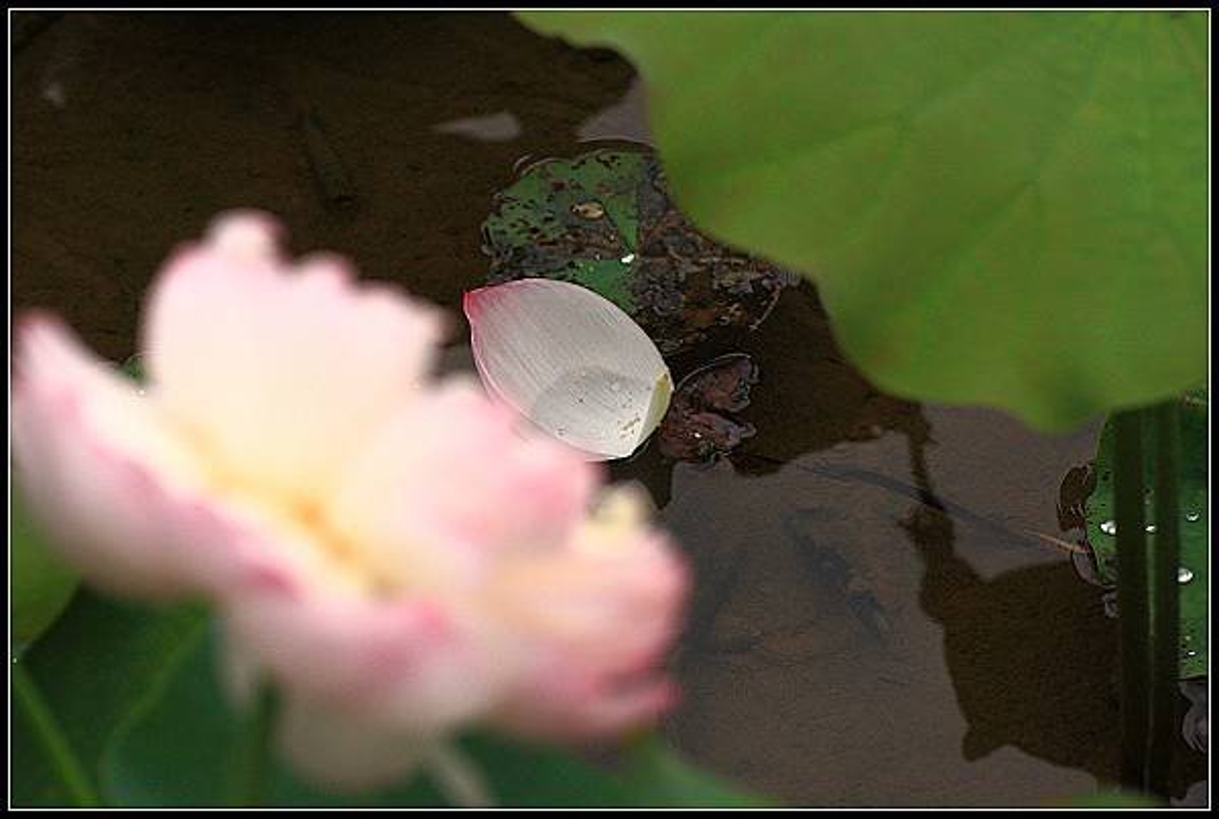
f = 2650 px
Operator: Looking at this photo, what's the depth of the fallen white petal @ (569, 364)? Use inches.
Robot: Around 46.7 in
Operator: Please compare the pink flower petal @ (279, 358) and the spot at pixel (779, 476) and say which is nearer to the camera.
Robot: The pink flower petal @ (279, 358)
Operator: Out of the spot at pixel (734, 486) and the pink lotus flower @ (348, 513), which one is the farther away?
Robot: The spot at pixel (734, 486)
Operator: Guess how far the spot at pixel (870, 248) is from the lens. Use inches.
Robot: Around 37.4 in
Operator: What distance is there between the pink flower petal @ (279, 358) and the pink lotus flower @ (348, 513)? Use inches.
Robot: Around 1.5 in
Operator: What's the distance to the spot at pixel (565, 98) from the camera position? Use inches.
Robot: Around 57.6 in
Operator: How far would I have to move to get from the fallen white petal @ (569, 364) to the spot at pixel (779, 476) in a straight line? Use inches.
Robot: Around 4.6 in
